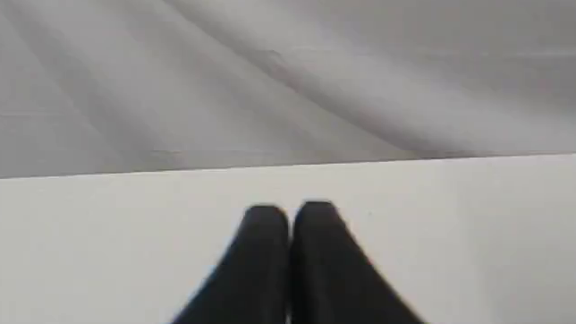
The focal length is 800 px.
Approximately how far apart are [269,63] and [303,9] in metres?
0.096

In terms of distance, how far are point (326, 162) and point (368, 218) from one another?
632 mm

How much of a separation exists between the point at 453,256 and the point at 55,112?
801 mm

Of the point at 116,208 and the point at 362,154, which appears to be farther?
the point at 362,154

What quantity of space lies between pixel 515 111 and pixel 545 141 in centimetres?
7.5

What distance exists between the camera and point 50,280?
0.571 meters

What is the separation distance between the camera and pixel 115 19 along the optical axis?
1134mm

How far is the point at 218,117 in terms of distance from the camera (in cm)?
120.6

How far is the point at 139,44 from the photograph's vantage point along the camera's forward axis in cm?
115.1

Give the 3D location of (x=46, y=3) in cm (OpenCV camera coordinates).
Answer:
(-34.4, -22.5, 112.6)

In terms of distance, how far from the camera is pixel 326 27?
114.3 cm

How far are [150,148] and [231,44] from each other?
0.207 metres

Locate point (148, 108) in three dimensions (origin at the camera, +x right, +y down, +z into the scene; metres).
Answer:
(-0.208, -0.079, 1.196)

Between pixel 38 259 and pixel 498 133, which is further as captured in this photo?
pixel 498 133

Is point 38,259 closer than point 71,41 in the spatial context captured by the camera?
Yes

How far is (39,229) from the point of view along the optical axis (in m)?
0.637

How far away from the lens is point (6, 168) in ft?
4.074

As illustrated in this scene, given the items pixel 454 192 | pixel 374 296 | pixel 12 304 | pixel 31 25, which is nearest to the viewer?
pixel 374 296

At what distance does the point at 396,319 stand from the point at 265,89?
1109 millimetres

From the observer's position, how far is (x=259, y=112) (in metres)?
1.204

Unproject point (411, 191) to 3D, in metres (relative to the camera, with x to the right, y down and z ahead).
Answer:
(0.099, 0.023, 0.653)

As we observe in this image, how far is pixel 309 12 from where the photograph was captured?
1130 millimetres

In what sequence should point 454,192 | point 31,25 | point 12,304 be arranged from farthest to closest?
point 31,25 → point 454,192 → point 12,304
